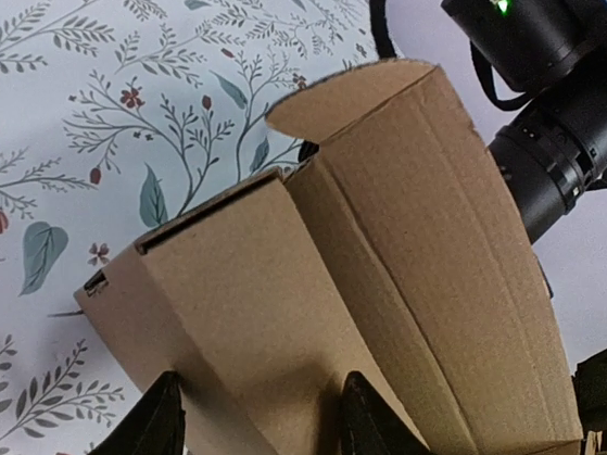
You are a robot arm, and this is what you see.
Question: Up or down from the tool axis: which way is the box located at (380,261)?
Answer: Up.

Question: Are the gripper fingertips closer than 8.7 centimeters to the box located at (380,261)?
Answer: Yes.

